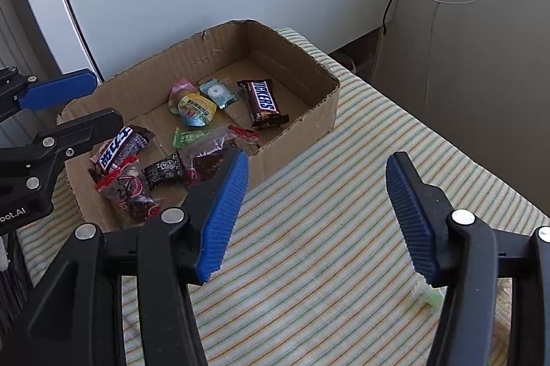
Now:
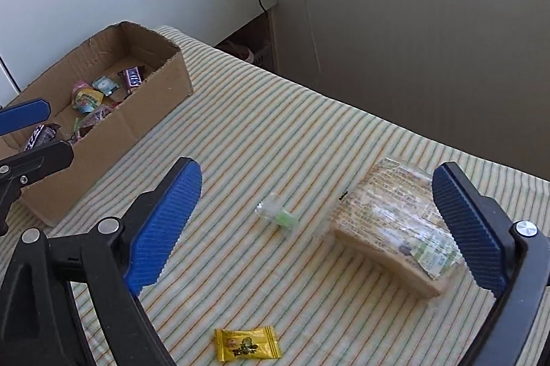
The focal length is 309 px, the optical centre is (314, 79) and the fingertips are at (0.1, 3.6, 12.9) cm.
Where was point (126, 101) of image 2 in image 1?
[273, 142]
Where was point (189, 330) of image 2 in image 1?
out of view
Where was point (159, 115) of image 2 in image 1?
[295, 152]
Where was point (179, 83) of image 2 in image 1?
[326, 120]
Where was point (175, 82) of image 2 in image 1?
[325, 119]
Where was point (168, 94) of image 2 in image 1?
[312, 131]
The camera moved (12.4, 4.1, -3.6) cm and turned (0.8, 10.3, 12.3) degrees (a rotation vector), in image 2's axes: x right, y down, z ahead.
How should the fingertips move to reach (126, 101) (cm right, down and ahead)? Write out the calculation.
Match in image 1: (273, 142)
Lens distortion: too large to triangulate
Estimated depth: about 26.4 cm
Right of the camera: about -18.6 cm
Down from the camera: about 2.2 cm
From the fingertips = (right, down, depth) - fingertips = (-18.6, 2.2, 26.4) - (0.1, 3.6, 12.9) = (-18.7, -1.4, 13.5) cm
Between the fingers? no
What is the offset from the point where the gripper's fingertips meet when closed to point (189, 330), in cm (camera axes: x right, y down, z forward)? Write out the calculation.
Match in image 1: out of view, so can't triangulate
Estimated depth: about 16.2 cm
Right of the camera: about -9.6 cm
Down from the camera: about 19.3 cm
From the fingertips = (right, down, depth) - fingertips = (-9.6, 19.3, 16.2) - (0.1, 3.6, 12.9) = (-9.7, 15.7, 3.3) cm
Between the fingers? no
